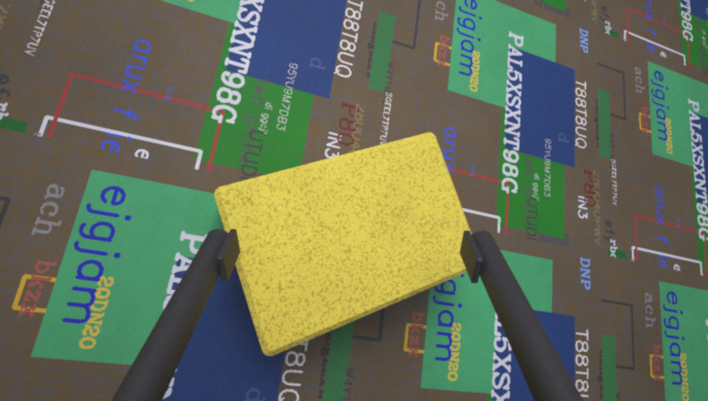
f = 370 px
how far is the sponge in front of gripper along the direction its pointing
Give it in centimetres. Number only. 1.8
remaining TCP advance to the surface at (65, 278) in centimetres? Number only. 0.9
Are my fingertips within 20 centimetres of the surface at (64, 167)? Yes or no? Yes.
How long is a straight line from the fingertips to the surface at (152, 99) in centimetres? Number only. 11.0
The surface at (65, 278), relative to the gripper: left side or right side? left
Along the tool's up/down axis, how far is the surface at (65, 278) from the gripper's pointing line in centimetres? down 2.4
What's the sideways correction so the jaws line up with the sponge in centimetres? left 0.3
